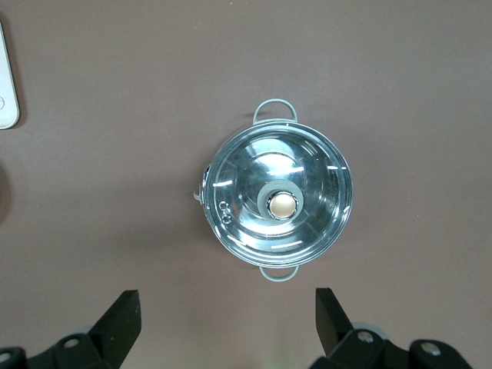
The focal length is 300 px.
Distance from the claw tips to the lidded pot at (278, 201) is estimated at 274 millimetres.
